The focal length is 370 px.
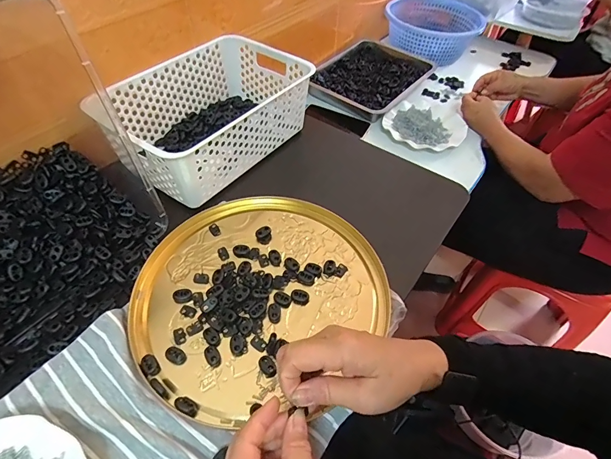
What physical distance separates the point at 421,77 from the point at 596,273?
0.619m

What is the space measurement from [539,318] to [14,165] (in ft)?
4.897

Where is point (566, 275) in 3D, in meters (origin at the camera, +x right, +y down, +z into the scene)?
(0.579, 0.103, 0.811)

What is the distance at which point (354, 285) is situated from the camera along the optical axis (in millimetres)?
454

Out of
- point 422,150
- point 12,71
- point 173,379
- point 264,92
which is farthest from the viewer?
point 422,150

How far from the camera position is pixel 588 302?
0.866 metres

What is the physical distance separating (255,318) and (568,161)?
60.1 cm

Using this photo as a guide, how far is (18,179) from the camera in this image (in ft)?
1.496

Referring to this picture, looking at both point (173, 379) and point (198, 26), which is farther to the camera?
point (198, 26)

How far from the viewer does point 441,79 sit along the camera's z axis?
3.377 feet

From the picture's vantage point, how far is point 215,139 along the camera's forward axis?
1.579 feet

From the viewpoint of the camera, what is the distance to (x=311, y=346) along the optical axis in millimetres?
284

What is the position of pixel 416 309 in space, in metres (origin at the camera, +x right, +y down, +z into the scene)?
(0.405, 0.291, 1.332)

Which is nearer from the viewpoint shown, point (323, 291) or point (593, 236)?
point (323, 291)

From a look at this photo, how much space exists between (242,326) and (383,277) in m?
0.182

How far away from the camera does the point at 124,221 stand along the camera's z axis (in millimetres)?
480

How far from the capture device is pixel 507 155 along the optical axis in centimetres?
75.7

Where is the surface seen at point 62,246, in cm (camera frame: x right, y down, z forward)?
(-29.4, 2.0, 44.2)

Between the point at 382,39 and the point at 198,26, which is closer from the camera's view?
the point at 198,26

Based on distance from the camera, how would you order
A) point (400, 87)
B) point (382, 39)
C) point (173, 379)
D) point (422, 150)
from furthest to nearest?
point (382, 39)
point (400, 87)
point (422, 150)
point (173, 379)

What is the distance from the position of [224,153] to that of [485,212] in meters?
0.624

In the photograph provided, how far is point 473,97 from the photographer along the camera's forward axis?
0.873m

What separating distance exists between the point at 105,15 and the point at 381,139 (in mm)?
576
